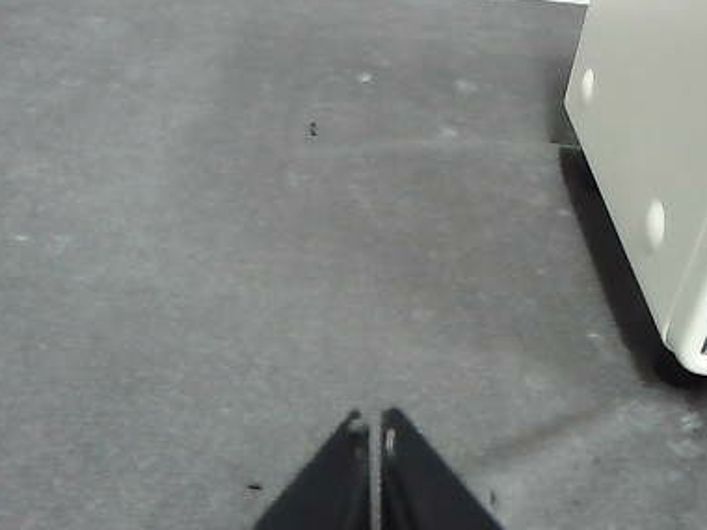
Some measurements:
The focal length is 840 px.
If you measured straight from the spot at (501, 220) to the spot at (637, 32) with a ruler, what would you get (cm)? A rough figure will do. 10 cm
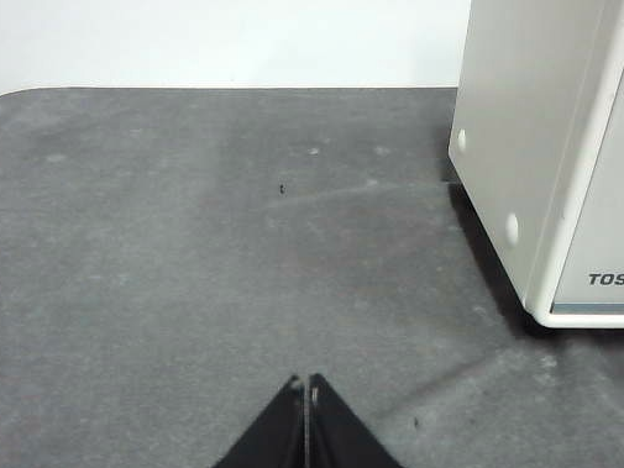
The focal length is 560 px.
If you measured straight from the spot at (307, 91) to the spot at (449, 30) with a ruler, what would you get (cm)? A rough figure will do. 18 cm
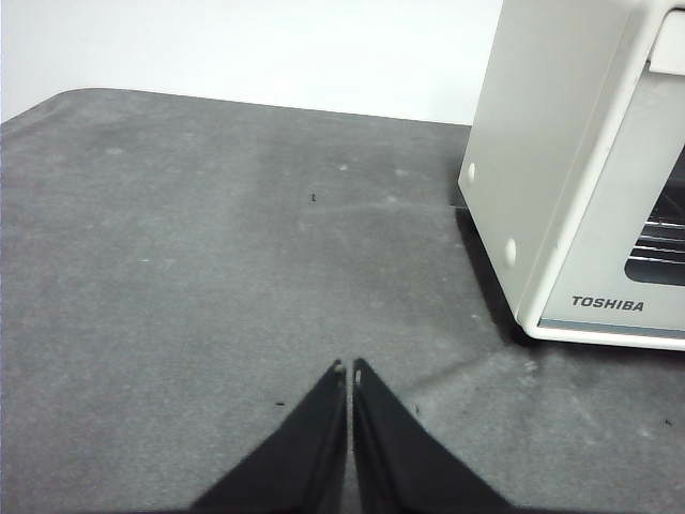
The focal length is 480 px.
If you measured straight from the spot at (485, 24) to the spot at (160, 80) with a ruler, what would you get (cm)? A rough figure will do. 43 cm
